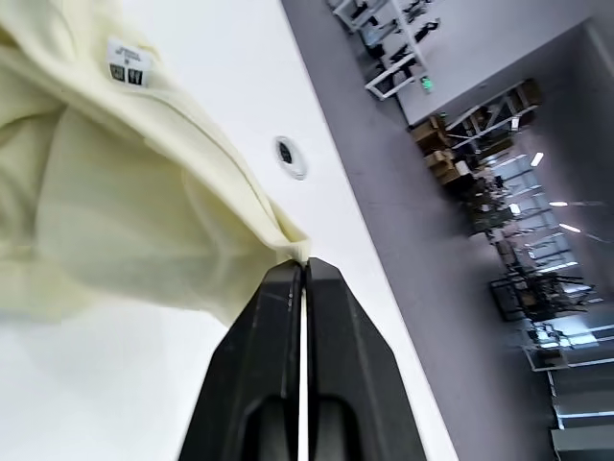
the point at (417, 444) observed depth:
4.9 centimetres.
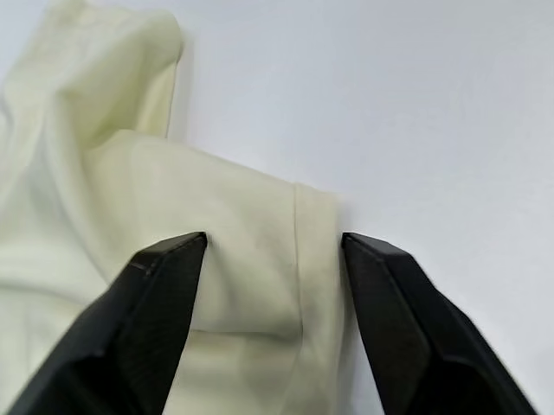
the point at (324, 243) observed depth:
9.4 centimetres.
